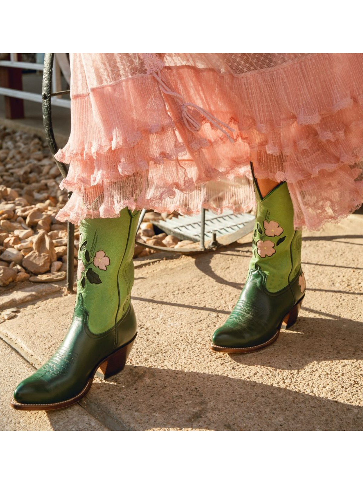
The pink tassel tie at (187, 114) is how far from the camera (feet)?
4.1 ft.
Any idea how wide the green cowboy boot at (90, 318) is (feet)?
It's about 0.4 ft across.
Grasp planning: width of the pink tassel tie at (187, 114) (feet)?
0.1 ft, roughly.
What's the depth of the leather boot sole at (103, 373) in this frame (feet)?
4.6 ft from the camera.
How long is the green cowboy boot at (90, 318), as best you can tell (feet)?
around 1.2 ft
